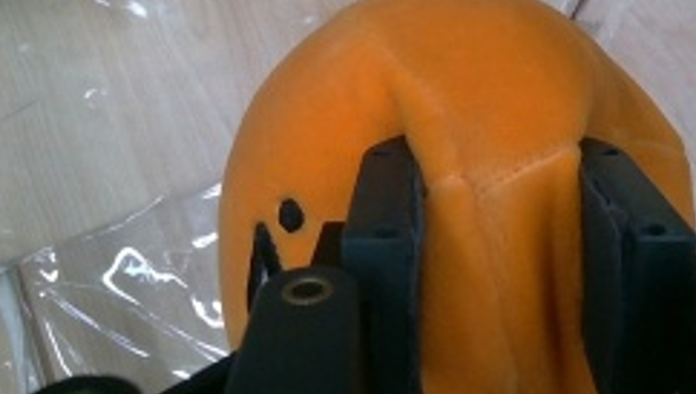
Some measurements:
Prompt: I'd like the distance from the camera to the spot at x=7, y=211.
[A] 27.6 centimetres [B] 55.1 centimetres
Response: A

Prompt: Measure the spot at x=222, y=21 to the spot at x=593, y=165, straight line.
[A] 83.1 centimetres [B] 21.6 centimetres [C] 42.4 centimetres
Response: B

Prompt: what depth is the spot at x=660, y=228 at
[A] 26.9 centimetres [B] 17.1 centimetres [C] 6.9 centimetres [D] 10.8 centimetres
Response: C

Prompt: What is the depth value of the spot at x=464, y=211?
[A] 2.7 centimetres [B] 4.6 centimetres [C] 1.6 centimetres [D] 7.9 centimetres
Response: D

